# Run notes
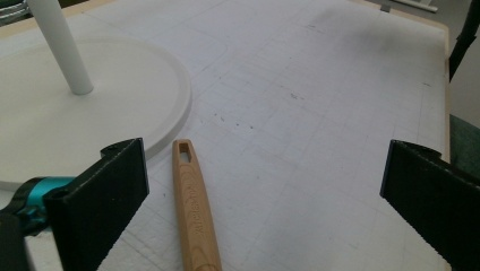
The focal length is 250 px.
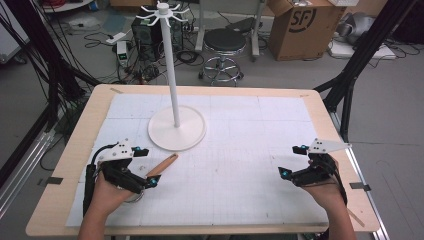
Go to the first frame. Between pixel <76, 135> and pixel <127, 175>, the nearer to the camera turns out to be pixel <127, 175>.
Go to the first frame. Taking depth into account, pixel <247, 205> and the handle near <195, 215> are 4.4cm apart.
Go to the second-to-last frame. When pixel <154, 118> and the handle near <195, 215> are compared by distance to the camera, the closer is the handle near <195, 215>.
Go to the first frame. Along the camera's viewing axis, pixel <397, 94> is 31.2cm out.
